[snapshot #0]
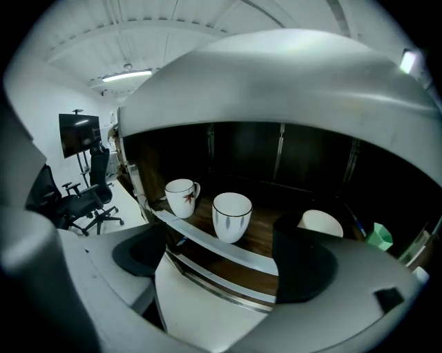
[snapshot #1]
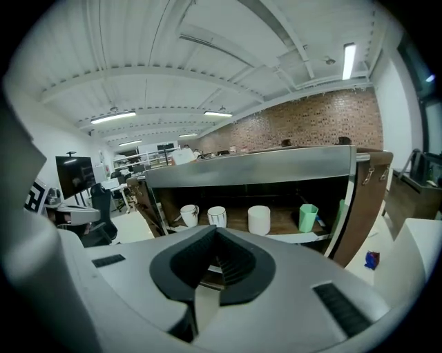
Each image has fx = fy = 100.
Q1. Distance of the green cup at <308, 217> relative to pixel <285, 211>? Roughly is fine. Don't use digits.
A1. eighteen centimetres

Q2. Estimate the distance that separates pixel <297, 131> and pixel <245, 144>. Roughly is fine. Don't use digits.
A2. one hundred ninety-one centimetres

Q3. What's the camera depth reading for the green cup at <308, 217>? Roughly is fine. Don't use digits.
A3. twenty-eight centimetres

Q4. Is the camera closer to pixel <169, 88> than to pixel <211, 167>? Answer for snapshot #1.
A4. no

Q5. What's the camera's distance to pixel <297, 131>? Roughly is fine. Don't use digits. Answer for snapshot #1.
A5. two hundred sixty-one centimetres

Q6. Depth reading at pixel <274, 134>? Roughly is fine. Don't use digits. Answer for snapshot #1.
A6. three hundred sixteen centimetres

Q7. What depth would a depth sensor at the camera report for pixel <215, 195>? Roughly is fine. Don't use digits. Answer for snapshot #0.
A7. thirty-nine centimetres

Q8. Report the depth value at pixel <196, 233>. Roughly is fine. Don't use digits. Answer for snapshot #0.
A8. twenty-three centimetres

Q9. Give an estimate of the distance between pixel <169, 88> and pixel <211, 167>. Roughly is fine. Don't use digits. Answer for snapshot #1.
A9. two hundred eighty-two centimetres

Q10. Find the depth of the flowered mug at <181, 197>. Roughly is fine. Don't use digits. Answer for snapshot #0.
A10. twenty-four centimetres

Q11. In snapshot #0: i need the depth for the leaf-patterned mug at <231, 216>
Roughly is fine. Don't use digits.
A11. seventeen centimetres

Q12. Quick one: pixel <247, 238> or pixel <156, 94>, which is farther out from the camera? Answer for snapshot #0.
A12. pixel <247, 238>

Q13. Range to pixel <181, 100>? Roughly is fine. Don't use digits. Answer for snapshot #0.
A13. eight centimetres

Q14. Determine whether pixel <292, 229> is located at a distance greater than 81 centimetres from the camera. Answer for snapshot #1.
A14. no

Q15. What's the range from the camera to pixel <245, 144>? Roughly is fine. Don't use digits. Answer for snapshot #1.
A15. four hundred one centimetres

